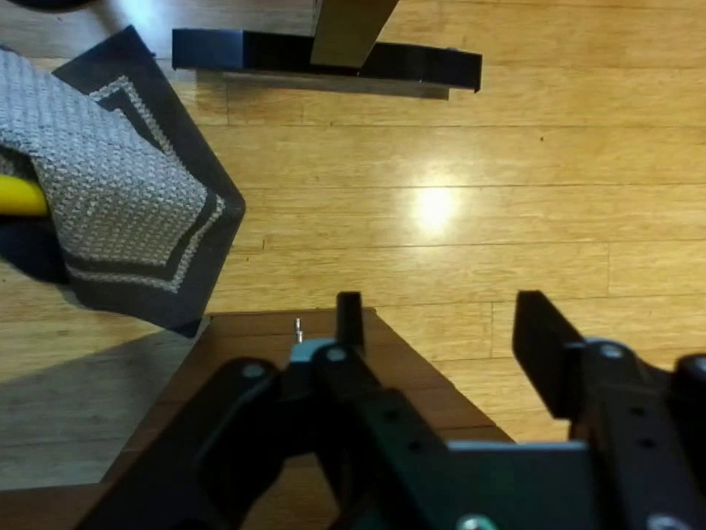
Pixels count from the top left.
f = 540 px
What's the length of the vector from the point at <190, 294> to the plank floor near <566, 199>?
The actual distance between the point at <190, 294> and the plank floor near <566, 199> is close to 2.9 ft.
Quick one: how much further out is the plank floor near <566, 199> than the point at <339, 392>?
Compared with the point at <339, 392>, the plank floor near <566, 199> is farther from the lens by 3.9 ft.
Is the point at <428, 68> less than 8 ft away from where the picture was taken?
yes
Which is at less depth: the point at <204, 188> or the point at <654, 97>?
Measured from the camera, the closer of the point at <204, 188> and the point at <654, 97> is the point at <204, 188>.
